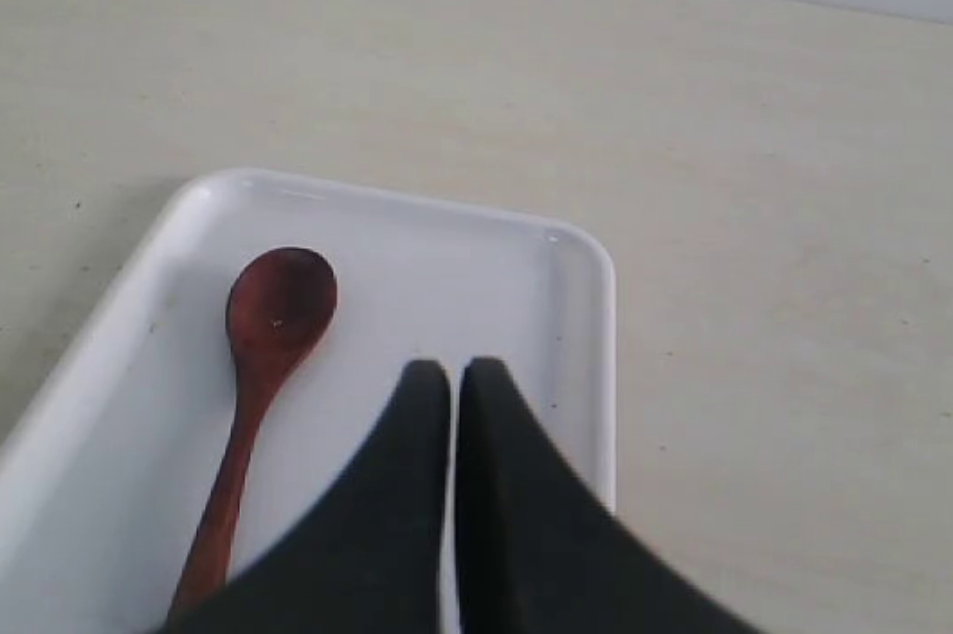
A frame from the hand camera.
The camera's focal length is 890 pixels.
From the wrist camera, does the spoon @ [263, 366] show up left or right of the gripper?
Options: left | right

left

Operator check: the tray @ [436, 242] left or right of TCP?
Options: left | right

left

How far ahead of the fingertips, in the direction they point, is the spoon @ [263, 366]?
Options: 7.2 inches | 25.7 inches | 13.6 inches | 48.7 inches

7.2 inches

Does the TCP fall short of the tray @ [436, 242] after 8 inches along its heading?
Options: No | Yes

Yes

